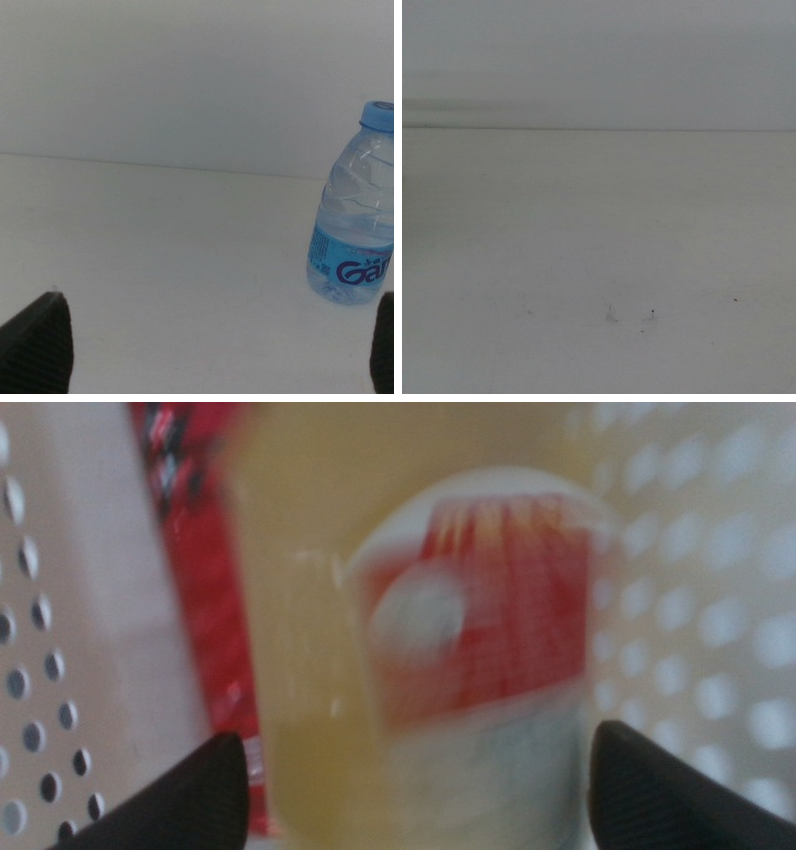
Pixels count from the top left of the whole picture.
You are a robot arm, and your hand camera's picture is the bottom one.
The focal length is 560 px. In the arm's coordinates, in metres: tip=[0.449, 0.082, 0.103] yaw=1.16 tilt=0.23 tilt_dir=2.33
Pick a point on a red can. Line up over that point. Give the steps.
Red can: pixel (187, 564)
Spot straight below the gripper: (392, 671)
Error right in the image ≈ -0.069 m
Error up in the image ≈ 0.040 m
Image right, in the arm's axes = (cos(yaw), sin(yaw)) = (cos(1.16), sin(1.16)) = (0.399, 0.917)
Image up, in the arm's axes = (-sin(yaw), cos(yaw)) = (-0.917, 0.399)
Move = error right × image right + error up × image up = -0.069 × (0.399, 0.917) + 0.040 × (-0.917, 0.399) = (-0.064, -0.047) m
New position = tip + move = (0.449, 0.082) + (-0.064, -0.047) = (0.385, 0.035) m
Distance to move = √((-0.064)² + (-0.047)²) = 0.079 m
Lined up to begin with (within 0.02 m)? 0.079 ≥ 0.02, so no
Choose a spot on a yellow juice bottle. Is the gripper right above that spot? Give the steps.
Yellow juice bottle: pixel (423, 638)
Spot straight below the gripper: (392, 671)
Error right in the image ≈ 0.011 m
Error up in the image ≈ 0.010 m
Image right, in the arm's axes = (cos(yaw), sin(yaw)) = (cos(1.16), sin(1.16)) = (0.399, 0.917)
Image up, in the arm's axes = (-sin(yaw), cos(yaw)) = (-0.917, 0.399)
Move = error right × image right + error up × image up = 0.011 × (0.399, 0.917) + 0.010 × (-0.917, 0.399) = (-0.005, 0.014) m
New position = tip + move = (0.449, 0.082) + (-0.005, 0.014) = (0.444, 0.096) m
Distance to move = √((-0.005)² + 0.014²) = 0.015 m
Lined up (within 0.02 m)? 0.015 < 0.02, so yes
